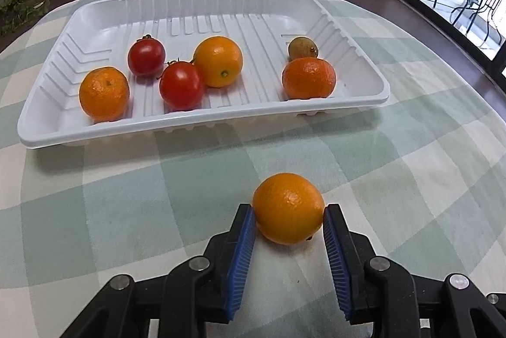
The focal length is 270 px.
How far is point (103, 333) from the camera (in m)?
0.04
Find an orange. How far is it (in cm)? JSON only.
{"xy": [288, 208], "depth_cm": 11.7}
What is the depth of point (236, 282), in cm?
7.8
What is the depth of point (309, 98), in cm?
19.6
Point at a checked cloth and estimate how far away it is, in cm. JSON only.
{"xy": [79, 214], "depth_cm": 12.1}
